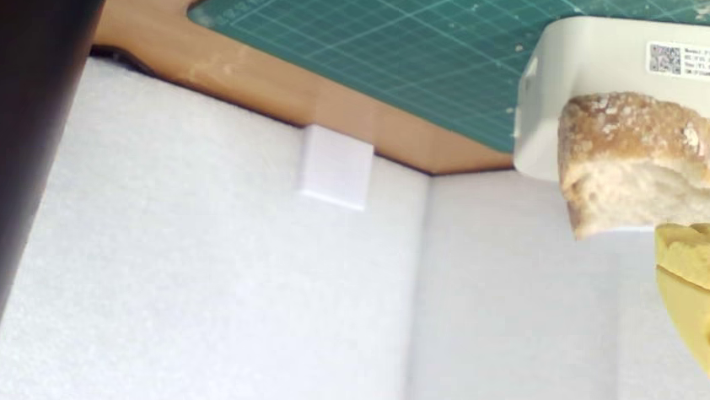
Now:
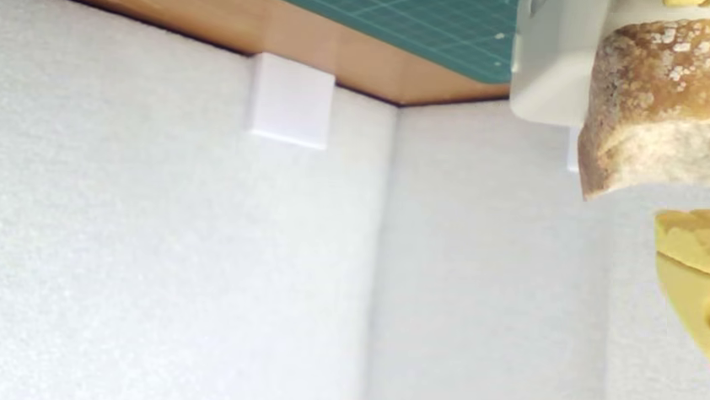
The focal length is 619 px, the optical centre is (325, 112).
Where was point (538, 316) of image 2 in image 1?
[557, 363]
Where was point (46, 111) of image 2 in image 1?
[140, 170]
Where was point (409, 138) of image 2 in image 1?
[440, 204]
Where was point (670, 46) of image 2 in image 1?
[603, 110]
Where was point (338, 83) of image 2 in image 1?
[377, 153]
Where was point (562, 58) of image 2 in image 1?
[542, 123]
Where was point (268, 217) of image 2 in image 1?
[315, 268]
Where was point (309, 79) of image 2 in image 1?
[351, 148]
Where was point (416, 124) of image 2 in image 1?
[446, 191]
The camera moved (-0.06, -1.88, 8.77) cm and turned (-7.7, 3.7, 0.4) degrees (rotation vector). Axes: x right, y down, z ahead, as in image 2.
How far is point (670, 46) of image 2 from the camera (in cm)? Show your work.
In image 1: (603, 110)
Lens distortion: small
With the camera's turn undone = (603, 110) rotated by (7.7, -3.7, -0.4) degrees = (558, 26)
Shift in x = 558 - 670 = -112 px
Pixels from centre = 558 - 325 = 233 px
Depth = (focal length × move right - pixels from centre × move ahead) / shift = (619 × (-0.06) - 233 × 8.77) / (-112) = (-37.14 - 2043.41) / (-112) = -2080.55 / (-112) = 18.6 cm
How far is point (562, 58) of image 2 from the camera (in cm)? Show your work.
In image 1: (542, 123)
Lens distortion: small
With the camera's turn undone = (542, 123) rotated by (7.7, -3.7, -0.4) degrees = (499, 39)
Shift in x = 499 - 562 = -63 px
Pixels from centre = 499 - 325 = 174 px
Depth = (focal length × move right - pixels from centre × move ahead) / shift = (619 × (-0.06) - 174 × 8.77) / (-63) = (-37.14 - 1525.98) / (-63) = -1563.12 / (-63) = 24.8 cm
